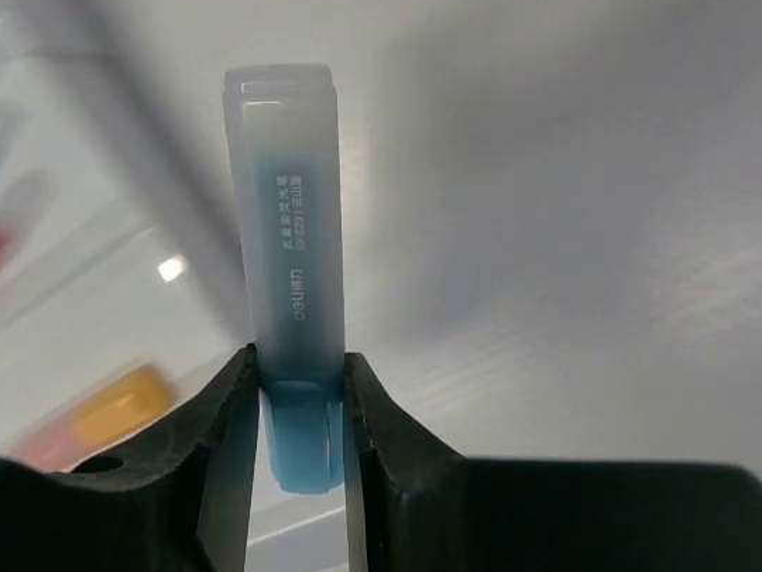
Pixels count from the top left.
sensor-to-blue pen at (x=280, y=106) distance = 0.108 metres.
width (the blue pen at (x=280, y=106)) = 0.022 metres.
